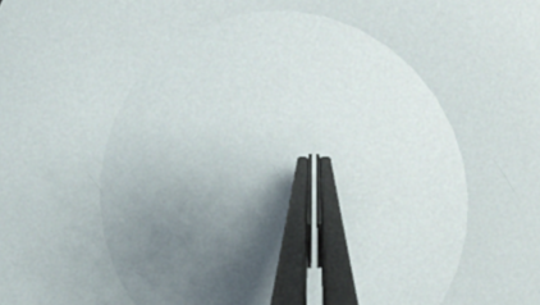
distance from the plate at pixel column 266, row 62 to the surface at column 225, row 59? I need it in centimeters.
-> 1.5 cm
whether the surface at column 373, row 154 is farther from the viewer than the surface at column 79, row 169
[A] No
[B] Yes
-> A
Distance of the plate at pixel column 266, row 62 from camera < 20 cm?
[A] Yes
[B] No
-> A
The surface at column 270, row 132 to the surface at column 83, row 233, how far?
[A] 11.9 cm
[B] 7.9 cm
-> B
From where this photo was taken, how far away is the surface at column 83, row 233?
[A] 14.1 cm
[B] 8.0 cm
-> A
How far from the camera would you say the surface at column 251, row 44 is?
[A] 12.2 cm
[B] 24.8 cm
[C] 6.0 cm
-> A
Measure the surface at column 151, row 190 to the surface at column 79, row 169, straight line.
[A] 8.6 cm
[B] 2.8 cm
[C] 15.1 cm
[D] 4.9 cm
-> B
